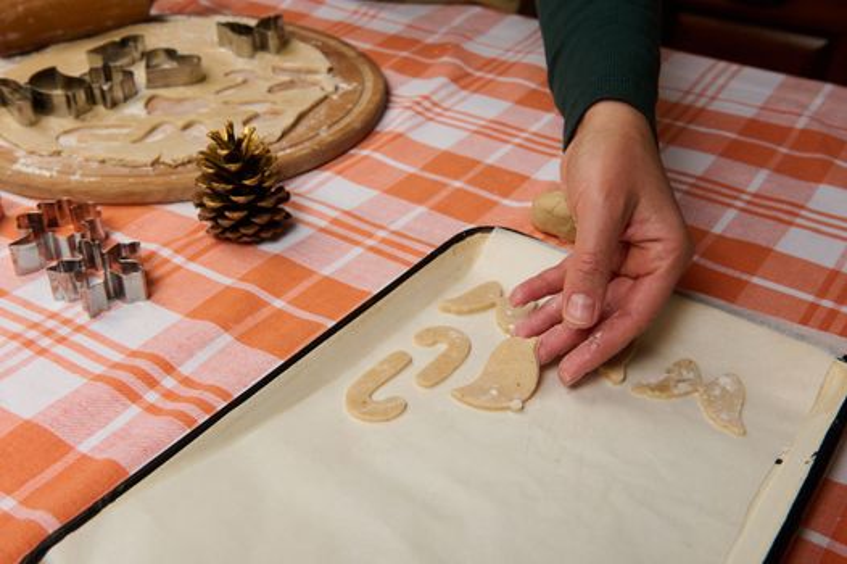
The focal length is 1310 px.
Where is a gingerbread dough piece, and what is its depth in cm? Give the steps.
Position in the image: (504, 377)
Opposite edges: (472, 406), (537, 344)
Size in the image = √((537 - 472)² + (406 - 344)²) = 90 px
Real size ≈ 5.0 cm
Distance from the camera = focal length × real size / size in the image = 1310 × 5.0 / 90 = 72.8 cm
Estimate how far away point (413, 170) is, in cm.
96.2
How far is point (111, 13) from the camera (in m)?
1.122
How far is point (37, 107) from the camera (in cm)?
97.6
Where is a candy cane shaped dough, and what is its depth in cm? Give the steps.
Position in the image: (372, 384)
Opposite edges: (359, 418), (403, 352)
Size in the image = √((403 - 359)² + (418 - 352)²) = 79 px
Real size ≈ 4.3 cm
Distance from the camera = focal length × real size / size in the image = 1310 × 4.3 / 79 = 71.3 cm
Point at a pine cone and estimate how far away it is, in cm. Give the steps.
Position in the image: (240, 187)
Opposite edges: (227, 121), (255, 242)
Size in the image = √((255 - 227)² + (242 - 121)²) = 124 px
Real size ≈ 8.0 cm
Distance from the camera = focal length × real size / size in the image = 1310 × 8.0 / 124 = 84.5 cm
